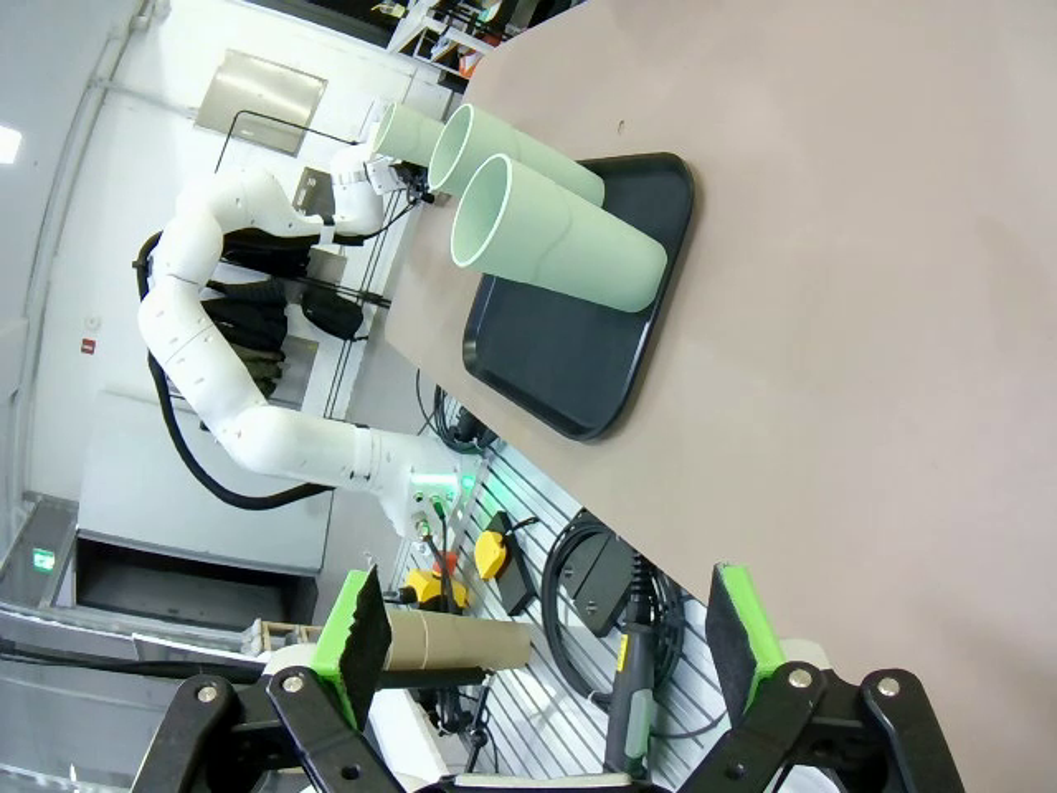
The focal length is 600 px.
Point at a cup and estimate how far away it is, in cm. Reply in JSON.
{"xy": [522, 230], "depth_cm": 39.0}
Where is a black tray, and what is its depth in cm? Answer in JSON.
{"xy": [559, 354], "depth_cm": 58.2}
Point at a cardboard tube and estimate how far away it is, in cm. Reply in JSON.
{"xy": [431, 640], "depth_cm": 69.0}
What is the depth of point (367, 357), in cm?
423.7
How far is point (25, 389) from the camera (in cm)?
325.0
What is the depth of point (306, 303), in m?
3.872
